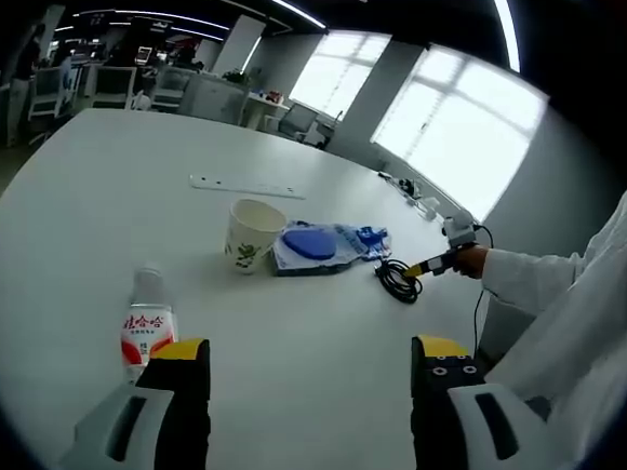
### Given point (377, 52) and point (236, 246), return the one closer to the camera.
point (236, 246)

### How far into the scene is point (379, 53), counting from the camera?
254.0cm

### Now determine: point (458, 163) or point (148, 206), which is farther from the camera?
point (458, 163)

### I'd like the distance from the camera to point (384, 278).
43.9cm

